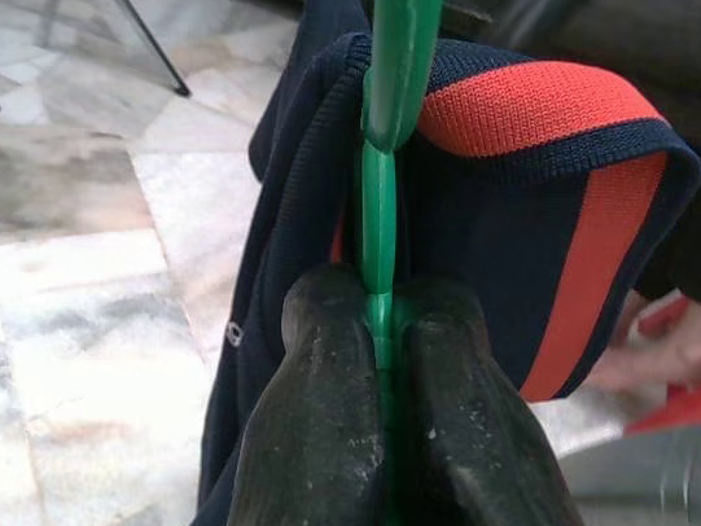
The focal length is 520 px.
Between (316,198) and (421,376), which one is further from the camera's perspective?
(316,198)

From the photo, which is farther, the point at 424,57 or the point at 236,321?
the point at 236,321

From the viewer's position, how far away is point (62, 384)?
0.766 m

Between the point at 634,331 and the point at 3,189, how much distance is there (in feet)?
4.018

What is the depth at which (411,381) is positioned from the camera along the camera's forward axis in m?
0.066

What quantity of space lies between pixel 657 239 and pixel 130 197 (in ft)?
3.341

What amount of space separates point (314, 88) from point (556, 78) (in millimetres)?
45

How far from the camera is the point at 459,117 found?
9.1 cm

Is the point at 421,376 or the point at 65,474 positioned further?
the point at 65,474

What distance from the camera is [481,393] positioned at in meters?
0.062

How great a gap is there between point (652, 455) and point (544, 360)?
222 millimetres

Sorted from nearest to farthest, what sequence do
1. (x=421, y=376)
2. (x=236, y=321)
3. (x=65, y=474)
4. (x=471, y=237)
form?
(x=421, y=376) < (x=471, y=237) < (x=236, y=321) < (x=65, y=474)

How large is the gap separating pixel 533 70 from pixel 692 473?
296 millimetres

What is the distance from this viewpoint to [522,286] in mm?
129

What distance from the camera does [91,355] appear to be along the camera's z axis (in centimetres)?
80.1

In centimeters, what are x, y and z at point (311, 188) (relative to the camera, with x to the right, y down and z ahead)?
(-0.8, -1.5, 10.4)

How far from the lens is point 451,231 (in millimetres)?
110

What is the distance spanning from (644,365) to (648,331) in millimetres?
155

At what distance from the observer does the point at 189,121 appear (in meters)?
1.172

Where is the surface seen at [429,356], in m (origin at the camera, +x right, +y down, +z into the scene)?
(0.010, 0.012, 0.068)

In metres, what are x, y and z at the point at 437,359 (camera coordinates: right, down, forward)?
(0.011, 0.012, 0.067)

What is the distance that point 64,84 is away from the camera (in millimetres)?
1173

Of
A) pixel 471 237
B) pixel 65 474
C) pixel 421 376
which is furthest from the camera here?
pixel 65 474
